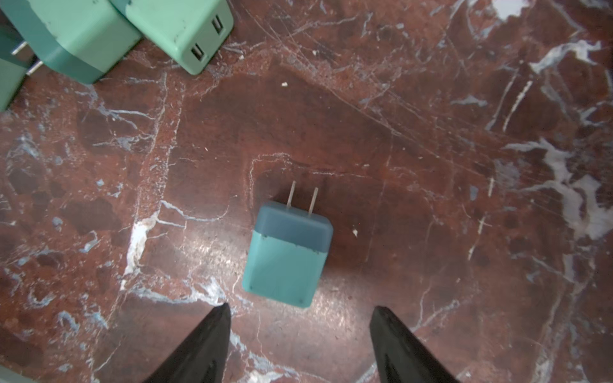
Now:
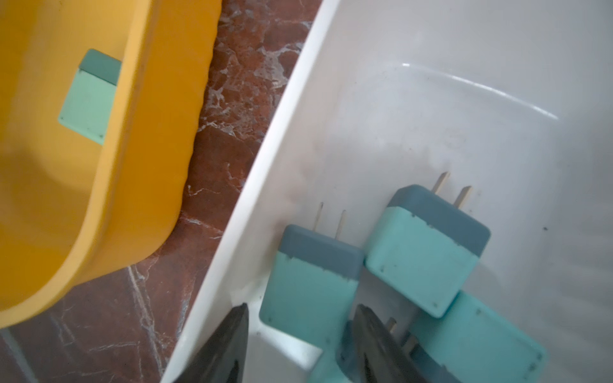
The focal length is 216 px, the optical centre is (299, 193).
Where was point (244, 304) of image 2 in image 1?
on the gripper
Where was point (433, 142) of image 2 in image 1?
out of view
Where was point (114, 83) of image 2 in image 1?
out of view
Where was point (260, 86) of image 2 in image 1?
out of view
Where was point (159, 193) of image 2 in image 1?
out of view
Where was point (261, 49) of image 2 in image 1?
out of view
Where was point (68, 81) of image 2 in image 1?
out of view
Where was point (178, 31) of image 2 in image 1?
out of view
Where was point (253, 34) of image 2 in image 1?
out of view
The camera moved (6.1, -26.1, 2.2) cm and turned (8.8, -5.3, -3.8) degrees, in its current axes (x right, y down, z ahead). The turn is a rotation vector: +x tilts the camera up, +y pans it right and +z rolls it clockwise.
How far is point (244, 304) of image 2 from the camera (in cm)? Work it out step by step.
Same point in image 1: it moves with the camera, so can't triangulate
Depth ≈ 9.4 cm
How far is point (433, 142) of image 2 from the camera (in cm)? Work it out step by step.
Same point in image 1: out of view, so can't triangulate
Depth ≈ 12.7 cm
